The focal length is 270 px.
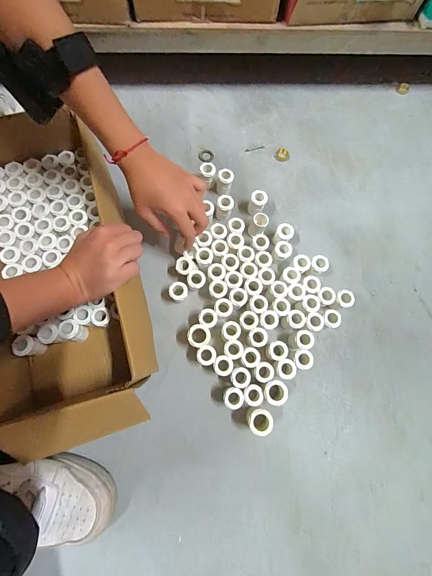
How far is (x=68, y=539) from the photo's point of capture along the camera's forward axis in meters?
0.296

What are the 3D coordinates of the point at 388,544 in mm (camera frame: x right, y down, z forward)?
(213, 317, 334)

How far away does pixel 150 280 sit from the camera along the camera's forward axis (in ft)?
1.376

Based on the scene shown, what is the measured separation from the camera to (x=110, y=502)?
0.320 metres

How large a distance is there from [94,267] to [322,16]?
50.8cm

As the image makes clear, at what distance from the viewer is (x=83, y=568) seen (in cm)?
32.7

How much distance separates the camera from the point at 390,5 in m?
0.408

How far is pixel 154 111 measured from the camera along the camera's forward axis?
49.9 centimetres

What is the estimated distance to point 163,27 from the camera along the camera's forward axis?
0.417 metres

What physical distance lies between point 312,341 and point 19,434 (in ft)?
1.163

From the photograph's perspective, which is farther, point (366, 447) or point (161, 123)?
point (161, 123)

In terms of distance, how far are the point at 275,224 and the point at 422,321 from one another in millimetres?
274

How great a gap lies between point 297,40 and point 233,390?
1.832ft

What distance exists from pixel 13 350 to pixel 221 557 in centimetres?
36.5

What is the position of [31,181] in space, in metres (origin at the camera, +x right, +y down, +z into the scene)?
(-0.280, -0.161, 0.409)

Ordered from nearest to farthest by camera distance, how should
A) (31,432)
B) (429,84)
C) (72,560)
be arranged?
(31,432) → (72,560) → (429,84)

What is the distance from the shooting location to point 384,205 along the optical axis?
468mm

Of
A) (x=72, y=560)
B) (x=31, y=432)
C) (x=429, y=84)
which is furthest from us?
(x=429, y=84)

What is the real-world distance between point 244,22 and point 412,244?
1.460ft

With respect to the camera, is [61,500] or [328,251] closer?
[61,500]

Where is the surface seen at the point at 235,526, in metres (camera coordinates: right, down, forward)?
(0.024, 0.302, 0.342)

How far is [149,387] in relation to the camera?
0.377 meters
